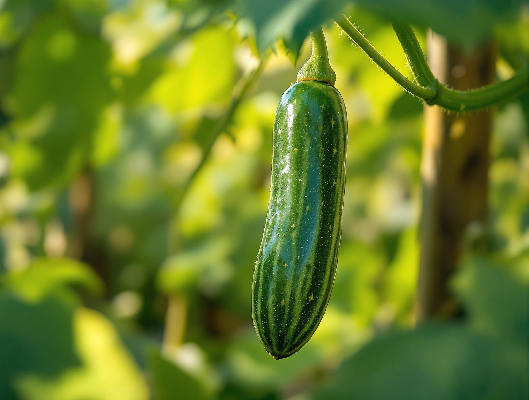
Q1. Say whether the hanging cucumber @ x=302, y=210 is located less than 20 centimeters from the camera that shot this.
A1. no

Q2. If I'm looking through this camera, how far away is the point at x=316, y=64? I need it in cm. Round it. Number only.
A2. 41

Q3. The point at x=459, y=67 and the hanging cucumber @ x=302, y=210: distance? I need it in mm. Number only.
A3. 240

